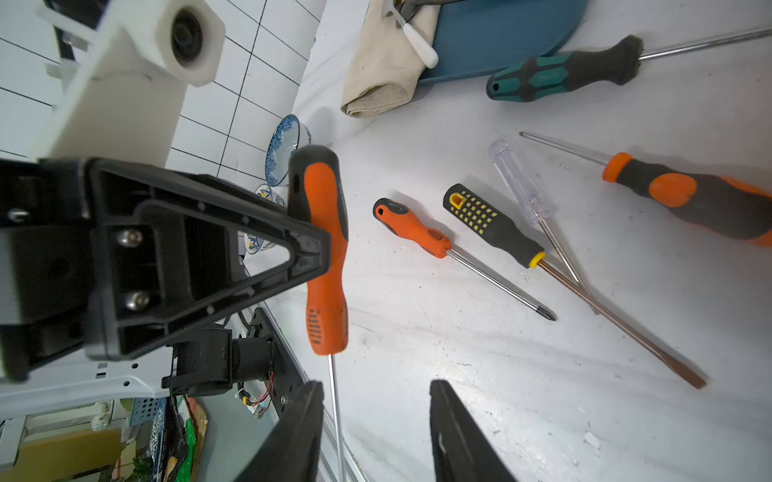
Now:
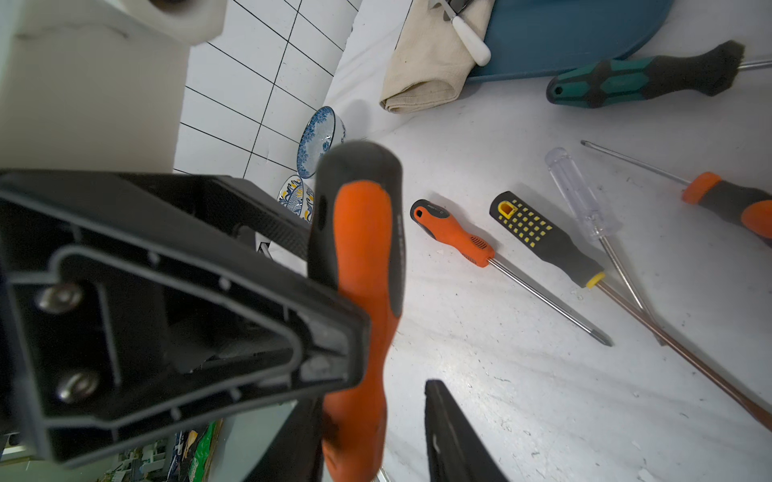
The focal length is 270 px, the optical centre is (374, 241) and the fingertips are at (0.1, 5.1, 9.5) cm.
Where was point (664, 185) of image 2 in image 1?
[589, 168]
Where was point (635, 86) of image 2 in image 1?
[558, 79]
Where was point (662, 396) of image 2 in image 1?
[599, 361]
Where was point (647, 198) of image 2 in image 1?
[577, 181]
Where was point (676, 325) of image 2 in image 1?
[607, 295]
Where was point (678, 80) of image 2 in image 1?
[593, 72]
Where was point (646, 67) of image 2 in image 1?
[566, 62]
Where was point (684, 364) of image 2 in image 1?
[615, 329]
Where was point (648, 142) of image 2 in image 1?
[574, 130]
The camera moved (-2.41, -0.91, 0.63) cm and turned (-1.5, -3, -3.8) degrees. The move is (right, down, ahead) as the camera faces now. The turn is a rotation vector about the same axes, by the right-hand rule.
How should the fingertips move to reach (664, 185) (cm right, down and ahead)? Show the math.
Same point in image 1: (589, 168)
Lens distortion: small
With the camera's turn undone = (589, 168) rotated by (1.5, 3, 3.8) degrees = (620, 173)
Parallax in x = 620 - 664 = -44 px
Pixels from centre = 620 - 374 = 246 px
Depth = (focal length × move right - pixels from centre × move ahead) / parallax = (270 × (-2.41) - 246 × 0.63) / (-44) = (-650.7 - 154.98) / (-44) = -805.68 / (-44) = 18.3 cm
Right of the camera ≈ 19.8 cm
Down from the camera ≈ -3.5 cm
From the fingertips = (right, down, depth) - fingertips = (19.8, -3.5, 18.3) - (0.1, 5.1, 9.5) = (19.7, -8.6, 8.8) cm
If I closed now, would that point be between the fingertips? no
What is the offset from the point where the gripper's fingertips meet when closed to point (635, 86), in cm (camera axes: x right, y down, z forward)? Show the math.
Same point in image 1: (558, 79)
Lens distortion: small
With the camera's turn undone = (558, 79) rotated by (1.5, 3, 3.8) degrees = (594, 76)
Parallax in x = 594 - 635 = -41 px
Pixels from centre = 594 - 374 = 220 px
Depth = (focal length × move right - pixels from centre × move ahead) / parallax = (270 × (-2.41) - 220 × 0.63) / (-41) = (-650.7 - 138.6) / (-41) = -789.3 / (-41) = 19.3 cm
Right of the camera ≈ 18.7 cm
Down from the camera ≈ -10.4 cm
From the fingertips = (right, down, depth) - fingertips = (18.7, -10.4, 19.3) - (0.1, 5.1, 9.5) = (18.6, -15.5, 9.8) cm
If I closed now, would that point be between the fingertips? no
